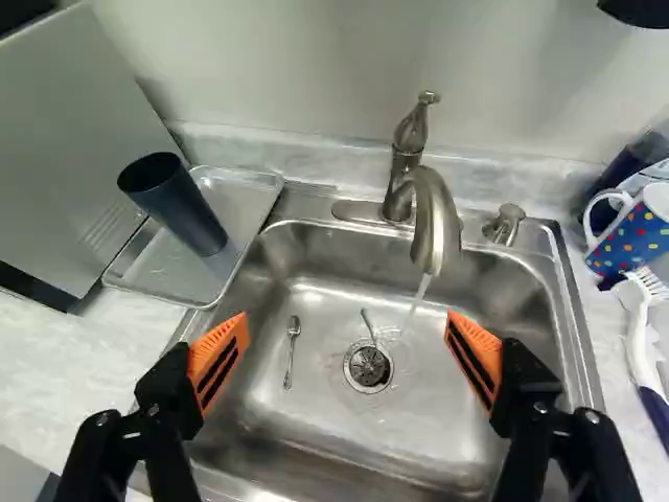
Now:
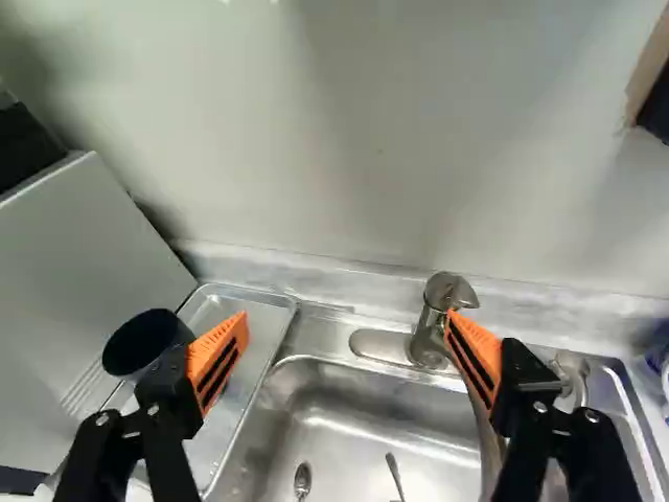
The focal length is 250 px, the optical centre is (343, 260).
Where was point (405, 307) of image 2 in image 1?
[379, 184]
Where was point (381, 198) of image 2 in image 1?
[357, 54]
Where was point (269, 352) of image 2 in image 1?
[260, 219]
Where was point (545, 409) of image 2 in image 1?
on the gripper
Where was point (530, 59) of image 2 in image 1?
out of view
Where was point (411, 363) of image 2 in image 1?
[384, 222]
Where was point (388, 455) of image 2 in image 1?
[363, 309]
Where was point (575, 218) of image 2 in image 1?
[525, 71]
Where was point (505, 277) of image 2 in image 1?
[467, 146]
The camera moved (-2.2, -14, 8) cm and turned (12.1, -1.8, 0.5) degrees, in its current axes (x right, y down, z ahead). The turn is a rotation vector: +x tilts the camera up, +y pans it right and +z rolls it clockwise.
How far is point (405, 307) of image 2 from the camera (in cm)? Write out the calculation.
Same point in image 1: (379, 184)
Lens distortion: small
With the camera's turn undone = (379, 184) rotated by (-12.1, 1.8, -0.5) degrees = (385, 238)
Parallax in y = 238 - 307 = -69 px
Pixels from centre = 238 - 260 = -22 px
Depth = (focal length × move down - pixels from centre × move ahead) / parallax = (250 × (-14) - (-22) × 8) / (-69) = (-3500 - (-176)) / (-69) = -3324 / (-69) = 48.2 cm
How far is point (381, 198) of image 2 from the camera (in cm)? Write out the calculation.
Same point in image 1: (357, 54)
Lens distortion: small
With the camera's turn undone = (357, 54) rotated by (-12.1, 1.8, -0.5) degrees = (361, 130)
Parallax in y = 130 - 198 = -68 px
Pixels from centre = 130 - 260 = -130 px
Depth = (focal length × move down - pixels from centre × move ahead) / parallax = (250 × (-14) - (-130) × 8) / (-68) = (-3500 - (-1040)) / (-68) = -2460 / (-68) = 36.2 cm
